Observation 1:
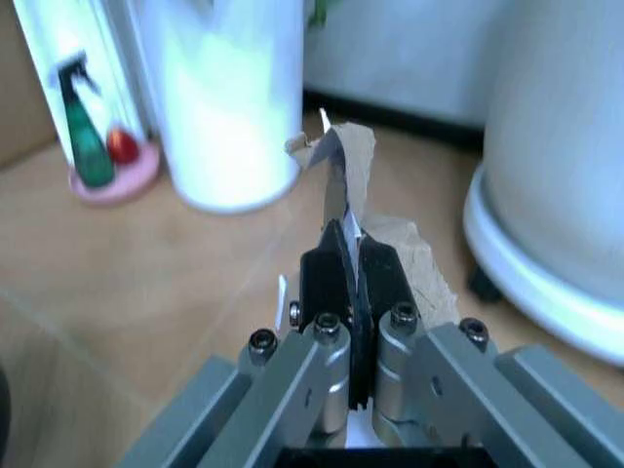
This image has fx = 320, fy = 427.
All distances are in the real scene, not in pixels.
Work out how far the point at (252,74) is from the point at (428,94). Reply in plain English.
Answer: roughly 0.549 meters
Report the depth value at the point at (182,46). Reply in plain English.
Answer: Around 0.558 meters.
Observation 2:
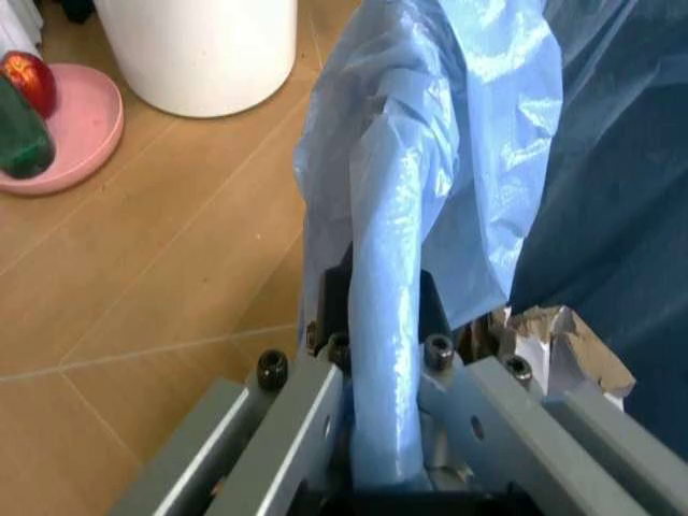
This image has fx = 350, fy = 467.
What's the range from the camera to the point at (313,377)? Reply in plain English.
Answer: Close to 0.084 meters.
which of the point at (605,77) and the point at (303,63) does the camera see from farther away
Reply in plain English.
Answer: The point at (303,63), by depth.
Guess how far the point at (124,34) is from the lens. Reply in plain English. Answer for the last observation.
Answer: Estimated at 0.531 meters.
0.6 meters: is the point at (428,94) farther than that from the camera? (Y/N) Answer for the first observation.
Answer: Y.
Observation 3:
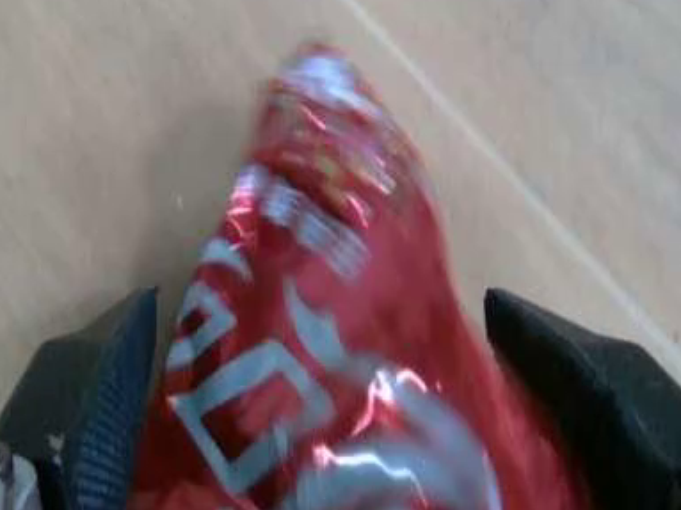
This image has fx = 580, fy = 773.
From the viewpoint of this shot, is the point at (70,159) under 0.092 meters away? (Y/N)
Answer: N.
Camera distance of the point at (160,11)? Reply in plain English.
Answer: It's about 0.166 meters away.
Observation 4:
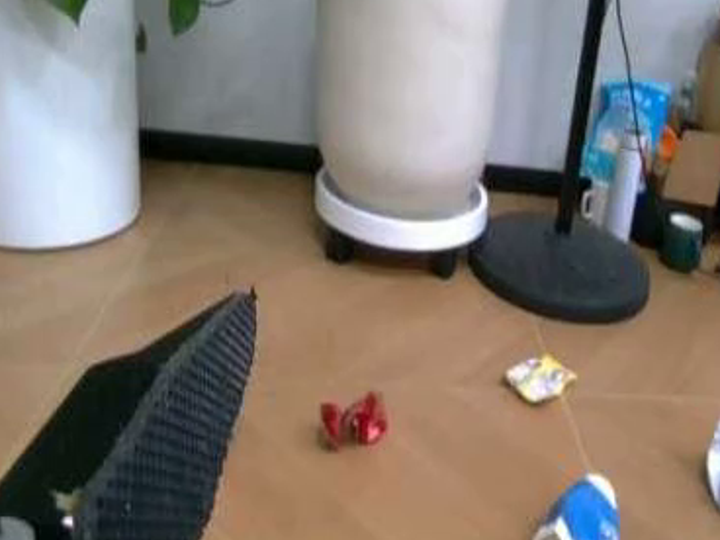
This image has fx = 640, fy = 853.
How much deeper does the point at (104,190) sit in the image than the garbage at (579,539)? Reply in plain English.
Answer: Depth difference is 0.650 meters.
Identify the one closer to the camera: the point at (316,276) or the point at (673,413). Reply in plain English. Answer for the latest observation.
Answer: It looks like the point at (673,413) is nearer.
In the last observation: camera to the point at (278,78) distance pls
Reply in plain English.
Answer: 1.755 meters or so.
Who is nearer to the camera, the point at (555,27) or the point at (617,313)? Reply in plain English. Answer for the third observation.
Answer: The point at (617,313) is nearer.
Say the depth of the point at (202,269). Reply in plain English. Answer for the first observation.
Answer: Roughly 0.622 meters from the viewpoint.
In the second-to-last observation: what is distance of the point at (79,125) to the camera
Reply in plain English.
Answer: I'd say 0.150 meters.
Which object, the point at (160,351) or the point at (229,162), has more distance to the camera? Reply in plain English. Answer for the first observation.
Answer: The point at (229,162), I'd say.
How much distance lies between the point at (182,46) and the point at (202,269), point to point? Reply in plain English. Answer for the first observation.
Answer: I get 0.312 meters.
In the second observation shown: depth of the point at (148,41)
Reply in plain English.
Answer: About 0.523 meters from the camera.
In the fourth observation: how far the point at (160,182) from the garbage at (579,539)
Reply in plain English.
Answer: It comes to 1.282 meters.
